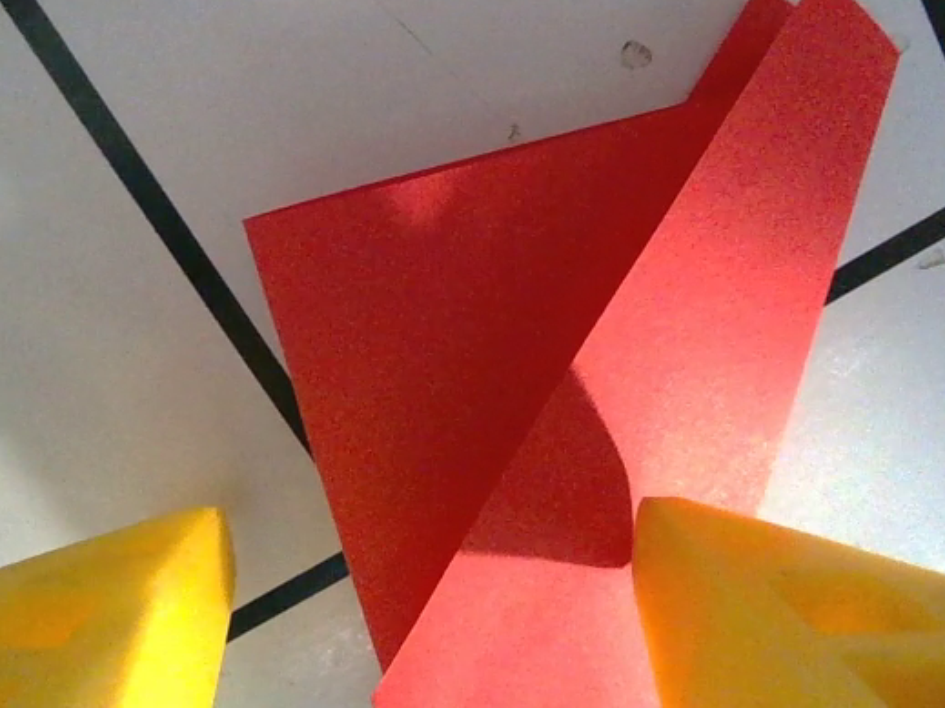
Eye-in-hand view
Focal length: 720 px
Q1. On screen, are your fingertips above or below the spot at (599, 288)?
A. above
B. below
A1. B

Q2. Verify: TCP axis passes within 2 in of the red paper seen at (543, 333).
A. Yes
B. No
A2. A

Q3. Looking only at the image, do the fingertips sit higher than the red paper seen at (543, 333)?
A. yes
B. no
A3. B

